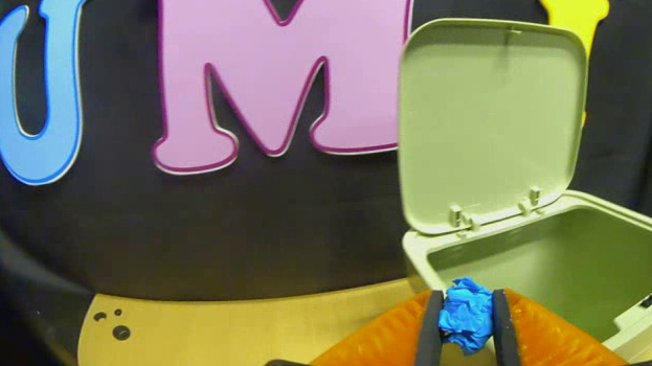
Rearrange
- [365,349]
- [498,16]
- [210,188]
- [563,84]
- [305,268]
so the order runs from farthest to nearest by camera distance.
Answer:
1. [305,268]
2. [210,188]
3. [498,16]
4. [563,84]
5. [365,349]

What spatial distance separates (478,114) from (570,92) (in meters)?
0.103

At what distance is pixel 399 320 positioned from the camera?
0.119m

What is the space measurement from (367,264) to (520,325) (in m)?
0.457

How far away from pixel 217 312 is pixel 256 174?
0.349 m

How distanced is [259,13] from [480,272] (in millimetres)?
400

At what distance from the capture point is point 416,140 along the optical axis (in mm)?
251

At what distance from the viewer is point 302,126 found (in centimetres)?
41.5

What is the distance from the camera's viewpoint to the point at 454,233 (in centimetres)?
27.6

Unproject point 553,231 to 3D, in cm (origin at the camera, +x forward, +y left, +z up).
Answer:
(28.0, -22.3, -6.4)

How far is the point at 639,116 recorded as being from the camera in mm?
370

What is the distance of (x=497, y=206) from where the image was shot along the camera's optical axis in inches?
11.02

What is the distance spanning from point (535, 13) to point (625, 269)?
0.390 metres

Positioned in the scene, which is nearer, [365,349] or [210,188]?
[365,349]

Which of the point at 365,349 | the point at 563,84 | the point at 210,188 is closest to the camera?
the point at 365,349

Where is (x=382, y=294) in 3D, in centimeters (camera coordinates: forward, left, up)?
(57.2, -8.6, -22.7)

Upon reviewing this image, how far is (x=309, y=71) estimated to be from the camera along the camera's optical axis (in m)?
0.383

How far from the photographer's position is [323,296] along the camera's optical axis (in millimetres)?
593

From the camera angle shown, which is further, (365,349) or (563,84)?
(563,84)

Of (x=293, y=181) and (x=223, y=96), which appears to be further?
(x=293, y=181)

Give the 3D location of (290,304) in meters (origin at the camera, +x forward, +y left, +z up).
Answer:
(0.586, 0.083, -0.249)

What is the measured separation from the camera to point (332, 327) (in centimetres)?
51.7

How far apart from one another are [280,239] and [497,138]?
0.356 metres
